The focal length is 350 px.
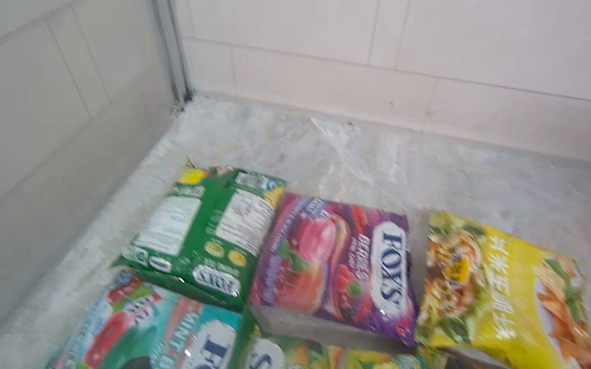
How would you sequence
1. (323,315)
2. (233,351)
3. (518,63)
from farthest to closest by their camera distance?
(518,63) → (323,315) → (233,351)

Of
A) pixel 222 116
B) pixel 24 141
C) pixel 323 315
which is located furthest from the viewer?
pixel 222 116

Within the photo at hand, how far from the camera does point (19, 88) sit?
1.151ft

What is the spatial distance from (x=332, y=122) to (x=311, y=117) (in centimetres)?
3.4

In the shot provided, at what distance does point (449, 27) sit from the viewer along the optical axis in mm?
449

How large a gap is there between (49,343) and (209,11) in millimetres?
435

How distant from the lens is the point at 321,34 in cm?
49.9

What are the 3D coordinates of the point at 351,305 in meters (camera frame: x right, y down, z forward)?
(0.050, 0.101, 0.316)

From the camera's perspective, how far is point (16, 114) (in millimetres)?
354

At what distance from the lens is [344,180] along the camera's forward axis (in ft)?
1.49

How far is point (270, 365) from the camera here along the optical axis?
0.27m

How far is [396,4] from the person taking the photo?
0.45m

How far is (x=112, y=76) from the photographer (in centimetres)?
46.6

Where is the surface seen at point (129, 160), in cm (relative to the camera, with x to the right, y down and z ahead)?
(-25.1, -3.4, 53.1)

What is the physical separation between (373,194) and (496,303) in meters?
0.18

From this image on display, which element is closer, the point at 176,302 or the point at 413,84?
the point at 176,302

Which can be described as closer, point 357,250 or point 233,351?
point 233,351

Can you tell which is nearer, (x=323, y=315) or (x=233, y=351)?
(x=233, y=351)

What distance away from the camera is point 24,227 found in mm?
389

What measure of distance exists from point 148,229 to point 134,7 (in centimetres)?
30.0

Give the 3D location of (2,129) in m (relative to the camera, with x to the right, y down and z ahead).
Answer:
(-0.287, -0.051, 0.345)

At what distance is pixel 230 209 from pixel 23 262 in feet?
0.79

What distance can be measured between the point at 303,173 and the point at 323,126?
0.10 meters
